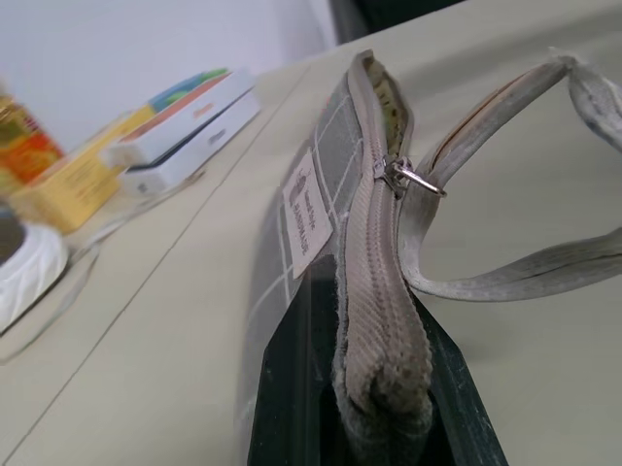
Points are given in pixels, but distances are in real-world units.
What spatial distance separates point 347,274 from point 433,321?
1.7cm

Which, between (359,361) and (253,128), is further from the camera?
(253,128)

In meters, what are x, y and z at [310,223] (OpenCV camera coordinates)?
(0.000, -0.003, 0.132)

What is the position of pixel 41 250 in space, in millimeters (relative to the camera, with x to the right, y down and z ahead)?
(-231, 16, 329)

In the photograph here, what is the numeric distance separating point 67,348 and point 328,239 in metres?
0.23

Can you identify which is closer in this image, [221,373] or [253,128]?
[221,373]

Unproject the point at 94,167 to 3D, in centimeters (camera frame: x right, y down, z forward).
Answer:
(-25.6, -7.8, 45.8)

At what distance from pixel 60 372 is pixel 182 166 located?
23.3 cm

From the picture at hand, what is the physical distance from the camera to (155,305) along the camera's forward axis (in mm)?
248

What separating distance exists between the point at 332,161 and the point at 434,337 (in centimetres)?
7.9

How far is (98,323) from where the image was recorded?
0.854 feet

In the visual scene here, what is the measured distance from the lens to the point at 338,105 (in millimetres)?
138

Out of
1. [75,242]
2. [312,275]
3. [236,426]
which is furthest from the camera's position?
[75,242]

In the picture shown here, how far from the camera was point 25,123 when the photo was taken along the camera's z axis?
47.8 centimetres

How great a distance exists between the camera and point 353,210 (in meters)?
0.08

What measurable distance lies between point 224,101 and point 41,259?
25.9 cm

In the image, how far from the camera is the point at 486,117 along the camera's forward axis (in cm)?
9.1

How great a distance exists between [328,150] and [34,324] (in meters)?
0.29

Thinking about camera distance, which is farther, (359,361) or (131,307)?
(131,307)

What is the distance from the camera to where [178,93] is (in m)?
0.56

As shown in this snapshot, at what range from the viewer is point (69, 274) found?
341 millimetres

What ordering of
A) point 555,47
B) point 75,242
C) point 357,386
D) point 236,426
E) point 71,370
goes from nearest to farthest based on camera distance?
point 357,386
point 236,426
point 71,370
point 555,47
point 75,242

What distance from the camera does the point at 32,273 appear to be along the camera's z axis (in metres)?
0.32
